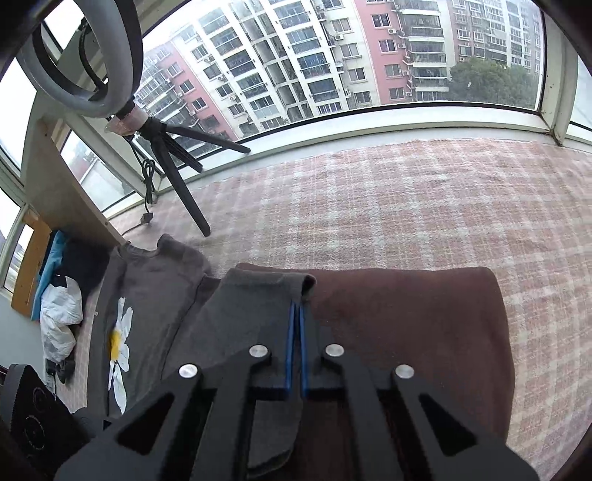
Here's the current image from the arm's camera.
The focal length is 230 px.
> For my depth test, please say which of the point at column 423, row 245 and the point at column 143, row 201 is the farther object.
a: the point at column 143, row 201
b: the point at column 423, row 245
a
> the depth at the point at column 332, row 141?
a: 326mm
b: 155mm
a
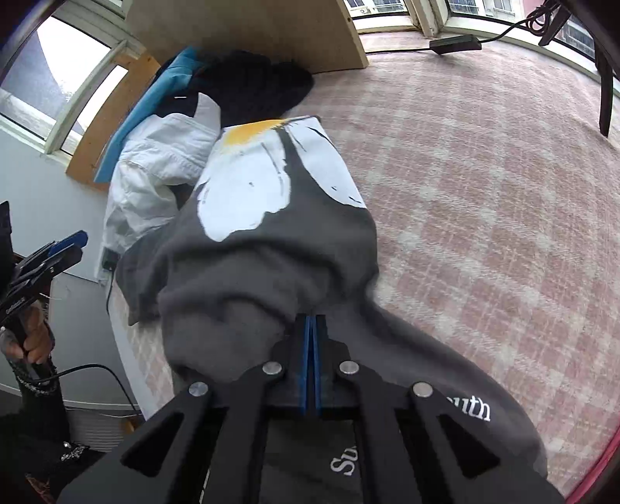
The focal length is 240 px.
> For my depth test, please say which of the point at column 464, row 126 and the point at column 271, row 70 is the farther object.
a: the point at column 464, row 126
b: the point at column 271, row 70
b
> the depth at the point at column 137, row 173?
a: 1033mm
b: 228mm
c: 107mm
d: 486mm
b
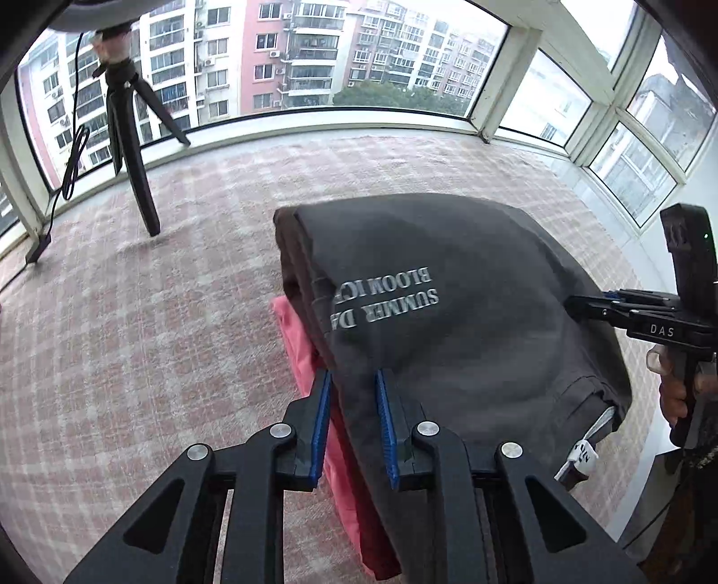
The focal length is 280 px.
> For my depth test, please say which of the point at column 225, row 238 and the point at column 154, row 170 is the farther object.
a: the point at column 225, row 238
b: the point at column 154, row 170
b
> the depth at the point at column 227, row 310?
a: 195mm
b: 1817mm
c: 410mm
d: 863mm
a
